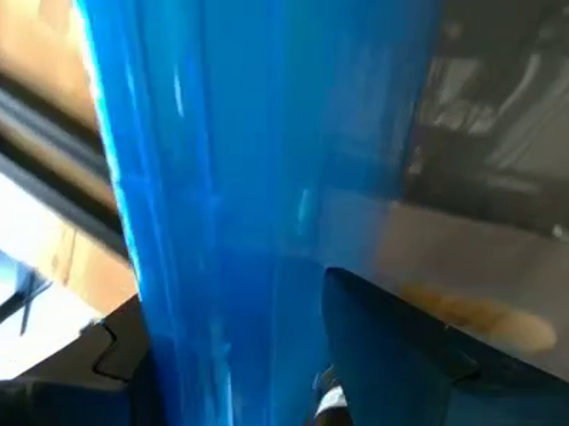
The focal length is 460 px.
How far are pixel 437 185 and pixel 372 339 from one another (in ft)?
0.55

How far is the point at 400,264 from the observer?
0.856ft

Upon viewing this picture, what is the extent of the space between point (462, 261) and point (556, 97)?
0.09 metres

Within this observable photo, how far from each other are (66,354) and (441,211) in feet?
0.68

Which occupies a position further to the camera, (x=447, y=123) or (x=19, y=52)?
(x=19, y=52)

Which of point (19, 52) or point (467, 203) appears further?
point (19, 52)

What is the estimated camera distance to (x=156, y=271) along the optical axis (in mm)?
65

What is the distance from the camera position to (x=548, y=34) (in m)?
0.19

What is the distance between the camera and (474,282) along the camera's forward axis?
250mm

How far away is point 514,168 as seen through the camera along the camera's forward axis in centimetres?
21.7

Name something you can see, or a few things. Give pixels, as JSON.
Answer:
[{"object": "bright blue jewel case", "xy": [248, 194]}]

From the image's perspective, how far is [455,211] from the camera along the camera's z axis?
0.774 feet

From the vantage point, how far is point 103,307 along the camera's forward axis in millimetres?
398

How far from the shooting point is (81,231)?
350 mm

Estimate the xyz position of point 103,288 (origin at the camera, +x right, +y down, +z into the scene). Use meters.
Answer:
(-0.157, 0.066, 0.382)

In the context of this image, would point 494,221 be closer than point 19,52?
Yes

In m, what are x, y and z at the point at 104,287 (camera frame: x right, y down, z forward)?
(-0.154, 0.064, 0.380)

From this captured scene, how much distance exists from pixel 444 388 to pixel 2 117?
363 mm
